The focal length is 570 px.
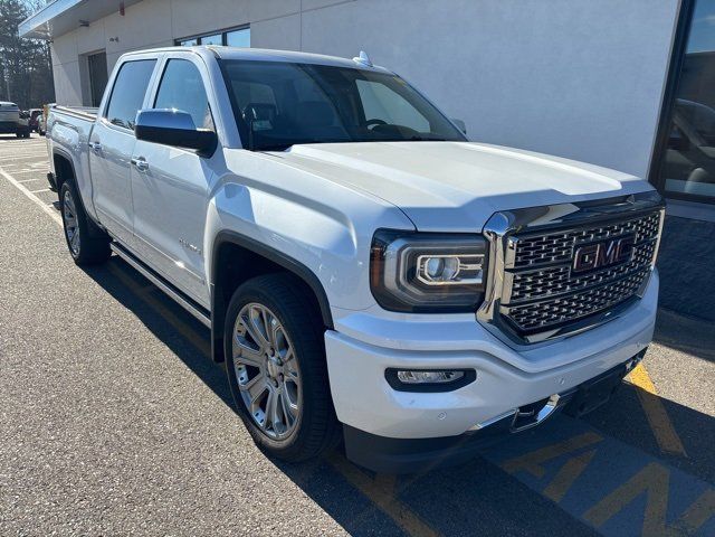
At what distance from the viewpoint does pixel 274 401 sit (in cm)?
273

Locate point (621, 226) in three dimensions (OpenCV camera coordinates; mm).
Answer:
(1167, -185, 2514)

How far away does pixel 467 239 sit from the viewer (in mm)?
2074

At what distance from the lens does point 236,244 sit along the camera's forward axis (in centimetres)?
283

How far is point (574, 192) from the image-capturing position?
2418 mm

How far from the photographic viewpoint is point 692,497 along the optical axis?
2674mm

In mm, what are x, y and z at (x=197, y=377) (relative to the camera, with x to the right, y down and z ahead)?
(-1010, 686, 3586)

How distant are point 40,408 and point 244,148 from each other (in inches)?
72.2

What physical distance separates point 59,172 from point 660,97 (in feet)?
20.1

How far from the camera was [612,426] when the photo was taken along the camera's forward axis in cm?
323

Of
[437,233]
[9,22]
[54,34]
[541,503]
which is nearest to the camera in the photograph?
[437,233]

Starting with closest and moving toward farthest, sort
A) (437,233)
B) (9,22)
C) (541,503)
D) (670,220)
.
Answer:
(437,233) → (541,503) → (670,220) → (9,22)

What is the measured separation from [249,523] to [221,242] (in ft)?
4.29

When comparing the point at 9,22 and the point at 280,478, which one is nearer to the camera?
the point at 280,478

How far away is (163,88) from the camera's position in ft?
12.6

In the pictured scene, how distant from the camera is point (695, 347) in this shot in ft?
14.5

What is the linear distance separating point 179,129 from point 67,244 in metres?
4.07

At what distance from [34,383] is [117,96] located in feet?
8.01

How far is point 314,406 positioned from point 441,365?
640mm

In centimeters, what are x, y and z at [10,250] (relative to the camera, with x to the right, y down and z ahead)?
(-388, -21, 636)

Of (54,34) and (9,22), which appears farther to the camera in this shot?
(9,22)

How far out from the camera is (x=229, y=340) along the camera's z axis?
296 centimetres

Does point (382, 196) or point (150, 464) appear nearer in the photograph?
point (382, 196)
